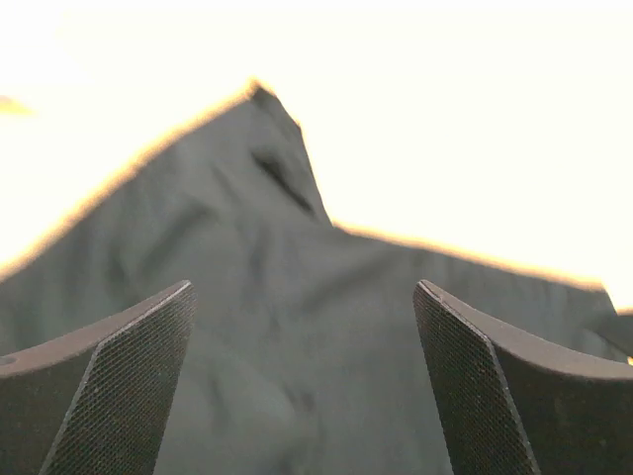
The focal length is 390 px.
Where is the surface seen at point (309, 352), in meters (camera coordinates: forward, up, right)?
(0.300, -0.086, -0.008)

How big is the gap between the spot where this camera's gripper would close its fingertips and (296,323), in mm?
163

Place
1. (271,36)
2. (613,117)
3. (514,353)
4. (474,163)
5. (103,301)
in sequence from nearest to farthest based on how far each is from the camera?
(514,353), (103,301), (271,36), (474,163), (613,117)

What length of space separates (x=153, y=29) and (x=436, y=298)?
14.75 inches

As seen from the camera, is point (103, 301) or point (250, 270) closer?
point (103, 301)

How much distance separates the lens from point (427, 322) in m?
0.135

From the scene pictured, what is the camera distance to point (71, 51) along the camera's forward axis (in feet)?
1.045

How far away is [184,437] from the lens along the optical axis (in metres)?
0.246

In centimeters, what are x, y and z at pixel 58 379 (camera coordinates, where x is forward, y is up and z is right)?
(7.3, -2.6, -5.0)

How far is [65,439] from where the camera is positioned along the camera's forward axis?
7.5cm

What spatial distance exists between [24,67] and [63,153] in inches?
2.77

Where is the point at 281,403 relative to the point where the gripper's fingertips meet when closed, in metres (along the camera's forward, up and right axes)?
(0.129, -0.097, -0.021)

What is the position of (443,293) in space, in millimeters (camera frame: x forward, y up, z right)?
(128, -17, 41)

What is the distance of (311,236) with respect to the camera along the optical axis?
0.342 meters

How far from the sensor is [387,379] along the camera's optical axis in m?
0.317

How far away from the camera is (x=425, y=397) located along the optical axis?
1.063 feet

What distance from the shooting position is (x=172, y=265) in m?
0.285

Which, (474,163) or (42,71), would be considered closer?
(42,71)

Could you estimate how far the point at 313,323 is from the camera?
31.0cm

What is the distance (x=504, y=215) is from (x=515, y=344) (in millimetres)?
418

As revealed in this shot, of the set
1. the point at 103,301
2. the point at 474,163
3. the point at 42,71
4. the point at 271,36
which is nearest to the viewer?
the point at 103,301

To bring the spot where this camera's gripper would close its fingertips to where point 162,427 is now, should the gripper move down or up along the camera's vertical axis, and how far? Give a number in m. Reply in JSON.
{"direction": "down", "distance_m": 0.039}

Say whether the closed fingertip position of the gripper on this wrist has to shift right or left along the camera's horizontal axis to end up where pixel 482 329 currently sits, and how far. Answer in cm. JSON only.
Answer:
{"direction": "right", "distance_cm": 4.7}

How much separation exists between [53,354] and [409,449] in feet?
0.952

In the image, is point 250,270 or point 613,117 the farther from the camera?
point 613,117

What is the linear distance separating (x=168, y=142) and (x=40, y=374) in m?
0.286

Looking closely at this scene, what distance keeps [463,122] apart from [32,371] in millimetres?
522
